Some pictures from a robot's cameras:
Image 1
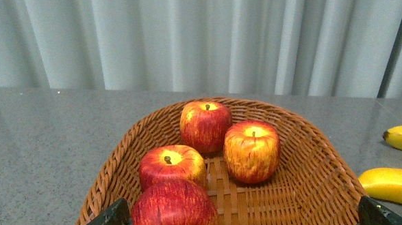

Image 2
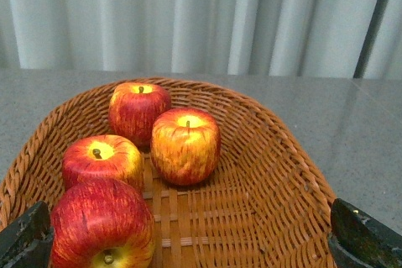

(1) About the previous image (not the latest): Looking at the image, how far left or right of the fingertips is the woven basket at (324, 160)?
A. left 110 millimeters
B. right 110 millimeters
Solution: B
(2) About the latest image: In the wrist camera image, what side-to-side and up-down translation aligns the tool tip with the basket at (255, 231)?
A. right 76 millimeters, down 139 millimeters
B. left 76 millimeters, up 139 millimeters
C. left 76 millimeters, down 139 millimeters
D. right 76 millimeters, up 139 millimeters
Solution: A
